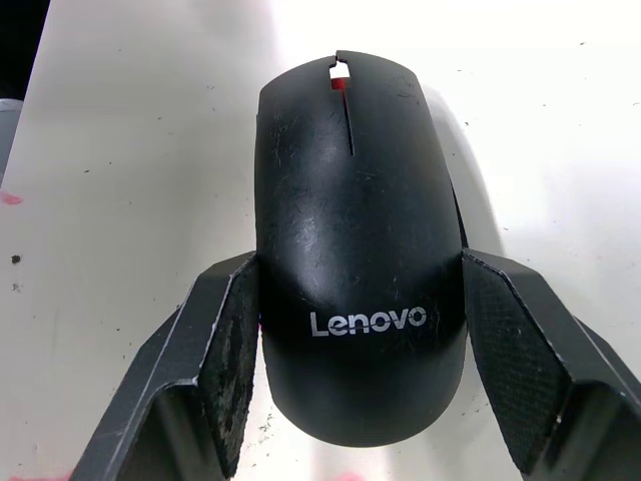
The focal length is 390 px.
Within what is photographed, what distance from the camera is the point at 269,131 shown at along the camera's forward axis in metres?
0.112

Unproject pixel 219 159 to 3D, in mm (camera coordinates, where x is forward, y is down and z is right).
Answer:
(146, -28, -37)

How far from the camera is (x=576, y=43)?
159mm

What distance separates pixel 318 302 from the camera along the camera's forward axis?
0.084m

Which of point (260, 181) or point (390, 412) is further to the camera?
point (260, 181)

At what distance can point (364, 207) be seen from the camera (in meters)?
0.092

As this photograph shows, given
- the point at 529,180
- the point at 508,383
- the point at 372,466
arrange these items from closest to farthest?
the point at 508,383, the point at 372,466, the point at 529,180

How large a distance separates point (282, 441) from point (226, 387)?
2.34 inches

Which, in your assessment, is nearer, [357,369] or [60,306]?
[357,369]

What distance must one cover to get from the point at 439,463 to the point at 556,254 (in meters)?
0.076

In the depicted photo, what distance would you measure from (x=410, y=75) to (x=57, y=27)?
0.160 meters

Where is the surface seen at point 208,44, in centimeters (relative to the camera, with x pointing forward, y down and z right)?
(16.6, -8.1, -4.7)

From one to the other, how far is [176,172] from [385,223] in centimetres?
8.9

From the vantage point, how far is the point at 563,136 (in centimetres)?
14.5

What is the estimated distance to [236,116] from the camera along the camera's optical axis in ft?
0.500

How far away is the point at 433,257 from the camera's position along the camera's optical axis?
9.0 centimetres

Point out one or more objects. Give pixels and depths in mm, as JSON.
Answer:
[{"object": "mouse cover", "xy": [356, 242], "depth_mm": 88}]

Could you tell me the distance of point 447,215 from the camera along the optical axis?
0.330 ft
